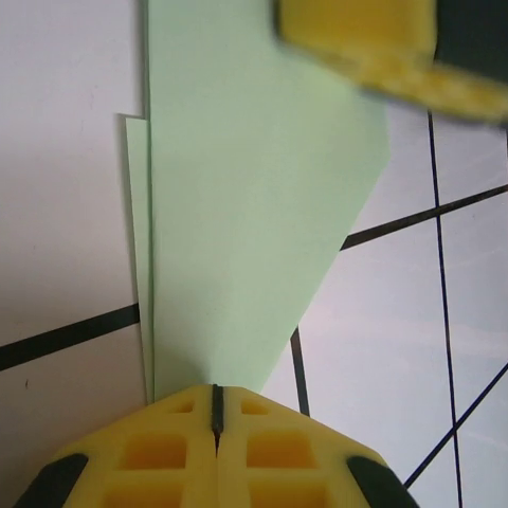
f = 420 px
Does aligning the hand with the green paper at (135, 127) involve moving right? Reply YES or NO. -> NO
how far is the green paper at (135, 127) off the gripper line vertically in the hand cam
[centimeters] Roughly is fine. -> 6 centimetres up
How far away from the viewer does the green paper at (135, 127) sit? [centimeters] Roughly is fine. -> 9 centimetres
